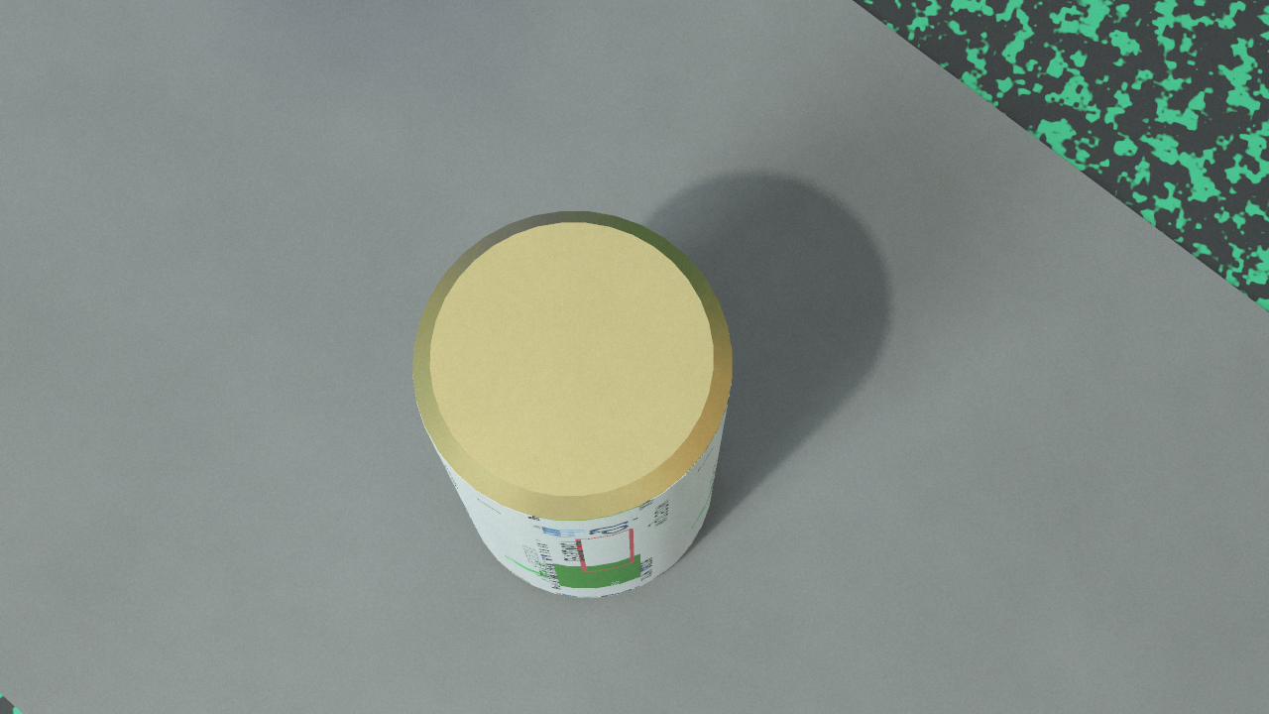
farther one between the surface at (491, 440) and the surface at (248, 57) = surface at (248, 57)
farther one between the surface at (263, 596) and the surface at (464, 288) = surface at (263, 596)
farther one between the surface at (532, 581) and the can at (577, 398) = surface at (532, 581)
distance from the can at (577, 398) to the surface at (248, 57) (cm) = 20.5
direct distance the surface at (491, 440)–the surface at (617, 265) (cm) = 4.5
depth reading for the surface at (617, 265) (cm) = 38.0
